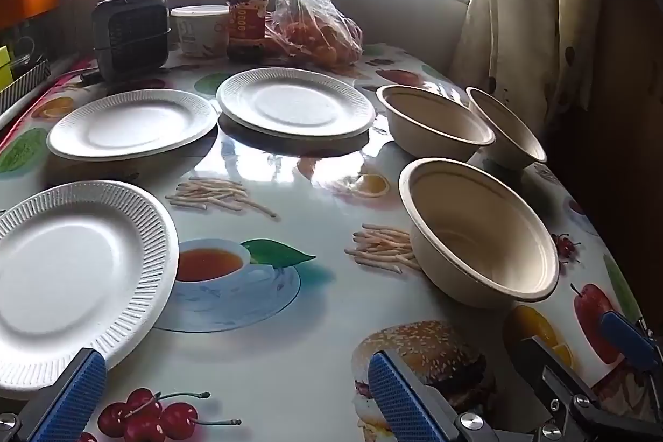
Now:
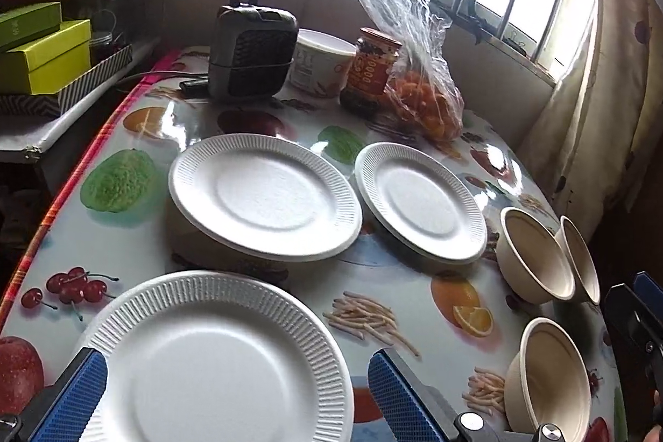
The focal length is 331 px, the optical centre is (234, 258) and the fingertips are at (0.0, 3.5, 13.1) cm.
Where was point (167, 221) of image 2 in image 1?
[48, 165]
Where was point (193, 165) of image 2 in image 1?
[70, 123]
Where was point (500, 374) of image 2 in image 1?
[404, 230]
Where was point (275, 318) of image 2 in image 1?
[113, 203]
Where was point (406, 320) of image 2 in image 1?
[262, 190]
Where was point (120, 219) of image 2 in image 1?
[15, 173]
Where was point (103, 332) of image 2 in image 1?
out of view
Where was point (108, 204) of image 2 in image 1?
[8, 167]
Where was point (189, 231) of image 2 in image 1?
[62, 167]
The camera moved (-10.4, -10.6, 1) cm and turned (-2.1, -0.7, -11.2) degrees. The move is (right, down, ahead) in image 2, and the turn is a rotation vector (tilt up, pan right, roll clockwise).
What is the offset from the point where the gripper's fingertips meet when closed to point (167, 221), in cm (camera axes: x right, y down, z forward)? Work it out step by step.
In image 1: (48, 165)
Lens distortion: too large to triangulate
Depth ≈ 27.2 cm
Right of the camera = (x - centre x) * depth / focal length = (167 - 234) * 27.2 / 331 = -5.5 cm
Down from the camera = (y - centre y) * depth / focal length = (221 - 258) * 27.2 / 331 = -3.0 cm
From the fingertips = (right, down, depth) - fingertips = (-5.5, -3.0, 27.2) - (0.0, 3.5, 13.1) = (-5.5, -6.5, 14.1) cm
Between the fingers? no
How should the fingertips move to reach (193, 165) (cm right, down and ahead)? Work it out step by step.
In image 1: (70, 123)
Lens distortion: too large to triangulate
Depth ≈ 29.9 cm
Right of the camera ≈ -3.9 cm
Down from the camera ≈ -8.7 cm
From the fingertips = (right, down, depth) - fingertips = (-3.9, -8.7, 29.9) - (0.0, 3.5, 13.1) = (-3.9, -12.2, 16.8) cm
Between the fingers? no
